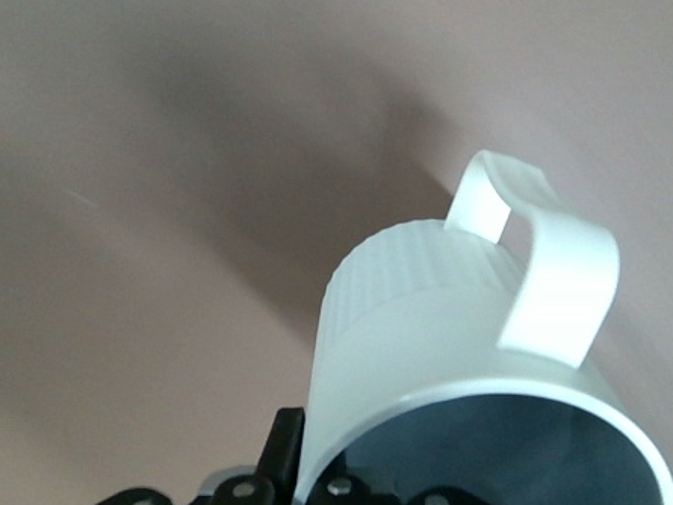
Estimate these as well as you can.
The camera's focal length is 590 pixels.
the cup near <466, 315> / the surface at <161, 167> distance	6.6 inches
the cup near <466, 315> depth value	5.7 inches
the surface at <455, 112> behind the surface at <489, 337> (depth)	4.1 inches
Euclidean distance the surface at <489, 337> to the surface at <180, 83>	7.1 inches
